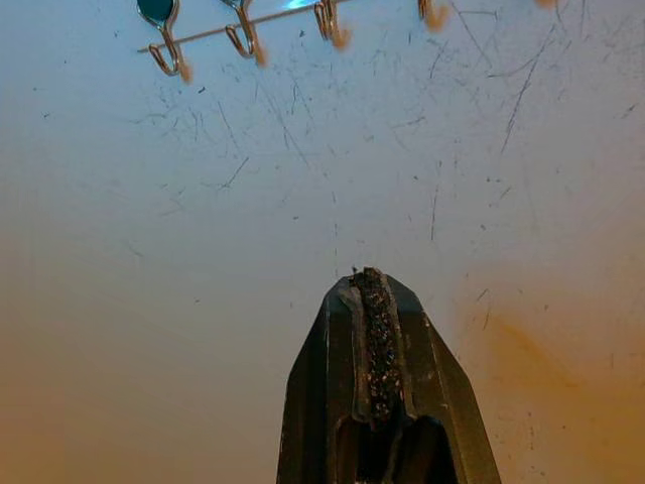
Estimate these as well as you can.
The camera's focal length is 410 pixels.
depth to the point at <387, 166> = 6.8 in
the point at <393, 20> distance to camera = 6.3 in
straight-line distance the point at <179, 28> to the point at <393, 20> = 3.8 in
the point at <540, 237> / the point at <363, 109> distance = 3.4 in
